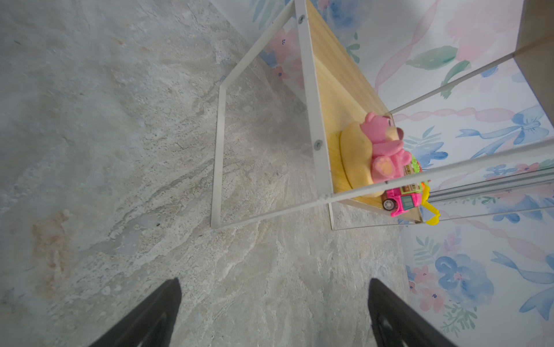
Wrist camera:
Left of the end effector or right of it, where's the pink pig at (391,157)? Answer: right
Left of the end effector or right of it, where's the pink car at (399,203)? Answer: right
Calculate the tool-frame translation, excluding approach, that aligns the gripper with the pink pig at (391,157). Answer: 3.4 in right; 1.5 in up
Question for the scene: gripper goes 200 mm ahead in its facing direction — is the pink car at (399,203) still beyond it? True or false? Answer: false
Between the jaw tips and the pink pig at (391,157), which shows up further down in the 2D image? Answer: the jaw tips
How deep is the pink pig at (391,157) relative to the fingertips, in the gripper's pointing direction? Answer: 2.6 in
